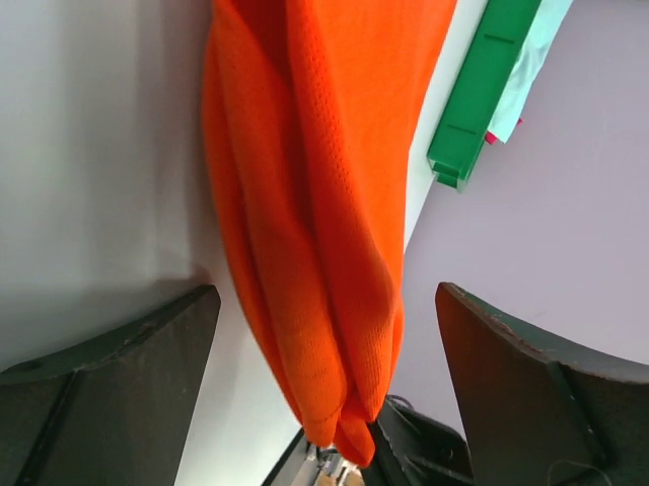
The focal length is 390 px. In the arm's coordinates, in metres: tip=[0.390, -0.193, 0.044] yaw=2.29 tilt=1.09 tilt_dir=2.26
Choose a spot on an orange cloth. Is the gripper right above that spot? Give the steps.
Orange cloth: at (314, 203)
Going straight down, the gripper lands at: (243, 254)
Offset right in the picture ~ -0.006 m (measured parallel to the ground, though from here the point appears right of the landing spot)
Offset up in the picture ~ 0.053 m
Picture right, in the arm's axes = (cos(yaw), sin(yaw)) = (cos(2.29), sin(2.29)) = (-0.659, 0.752)
Picture up, in the arm's axes = (-sin(yaw), cos(yaw)) = (-0.752, -0.659)
Move = offset right * picture right + offset up * picture up = -0.006 * (-0.659, 0.752) + 0.053 * (-0.752, -0.659) = (-0.036, -0.039) m
New position = tip + move = (0.390, -0.193) + (-0.036, -0.039) = (0.354, -0.232) m
Distance to move = sqrt((-0.036)**2 + (-0.039)**2) = 0.053 m
Lined up (within 0.02 m)? 0.053 >= 0.02, so no
